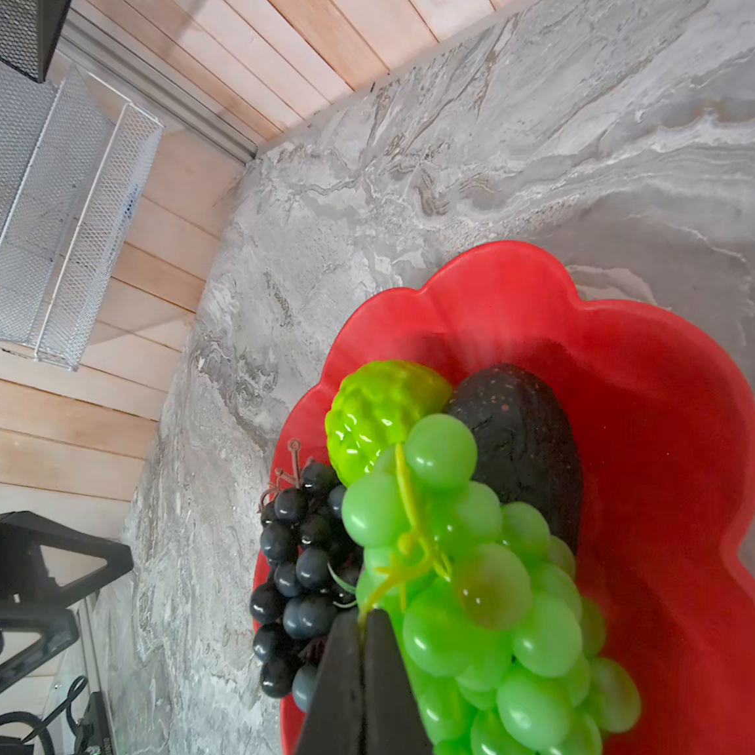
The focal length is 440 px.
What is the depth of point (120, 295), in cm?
69.1
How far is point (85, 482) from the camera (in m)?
0.713
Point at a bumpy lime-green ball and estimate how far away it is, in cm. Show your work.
Pixel: (395, 391)
Endpoints: (328, 448), (425, 367)
Apparent span = √((425 - 328)² + (448 - 367)²) = 126 px
Physical span ≈ 6.2 cm
Distance = focal length × physical span / apparent span = 440 × 6.2 / 126 = 21.7 cm
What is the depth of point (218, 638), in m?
0.383
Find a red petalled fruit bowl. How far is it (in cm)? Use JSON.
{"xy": [653, 391], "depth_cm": 14.9}
